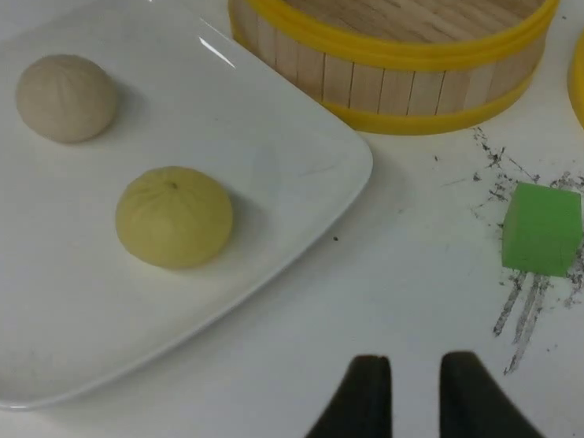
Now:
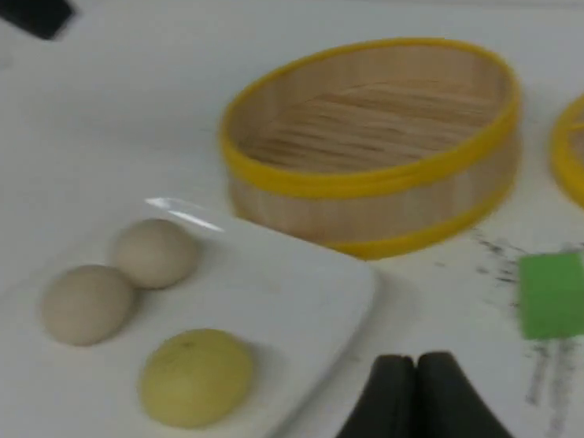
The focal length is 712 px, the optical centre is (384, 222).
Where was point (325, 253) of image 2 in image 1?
[325, 117]
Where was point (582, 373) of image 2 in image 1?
[548, 312]
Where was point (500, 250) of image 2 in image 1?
[498, 160]
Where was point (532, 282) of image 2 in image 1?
[525, 212]
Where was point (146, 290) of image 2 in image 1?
[129, 98]
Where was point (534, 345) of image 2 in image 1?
[511, 274]
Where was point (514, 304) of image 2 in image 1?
[500, 224]
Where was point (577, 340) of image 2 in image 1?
[551, 281]
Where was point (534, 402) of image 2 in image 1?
[498, 334]
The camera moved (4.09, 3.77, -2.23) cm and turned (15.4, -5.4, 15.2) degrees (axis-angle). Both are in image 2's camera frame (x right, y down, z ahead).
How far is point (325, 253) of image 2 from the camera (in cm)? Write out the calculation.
Match in image 1: (325, 117)
Lens distortion: small
Without the rotation = (325, 117) rotated by (-15.4, 5.4, -15.2) degrees = (392, 318)
Disparity in x = 392 - 325 = 67 px
Pixels from centre = 392 - 384 = 8 px
Depth = (focal length * move right - pixels from centre * move ahead) / disparity = (712 * 4.09 - 8 * (-2.23)) / 67 = (2912.08 - (-17.84)) / 67 = 2929.92 / 67 = 43.7 cm
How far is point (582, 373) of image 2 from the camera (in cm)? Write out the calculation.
Match in image 1: (548, 312)
Lens distortion: small
Without the rotation = (548, 312) rotated by (-15.4, 5.4, -15.2) degrees = (680, 460)
Disparity in x = 680 - 582 = 98 px
Pixels from centre = 680 - 384 = 296 px
Depth = (focal length * move right - pixels from centre * move ahead) / disparity = (712 * 4.09 - 296 * (-2.23)) / 98 = (2912.08 - (-660.08)) / 98 = 3572.16 / 98 = 36.5 cm
